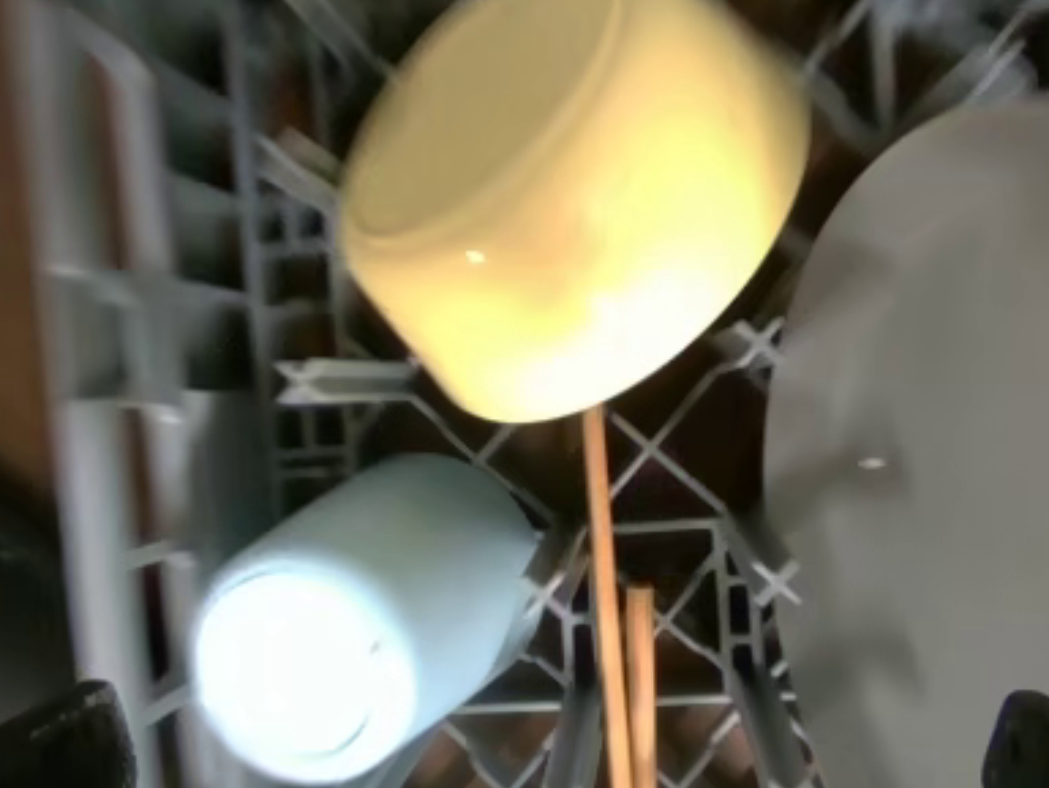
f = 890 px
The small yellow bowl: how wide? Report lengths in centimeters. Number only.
10.2

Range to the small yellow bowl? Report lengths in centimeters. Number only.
17.6

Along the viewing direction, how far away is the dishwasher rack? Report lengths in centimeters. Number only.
28.5

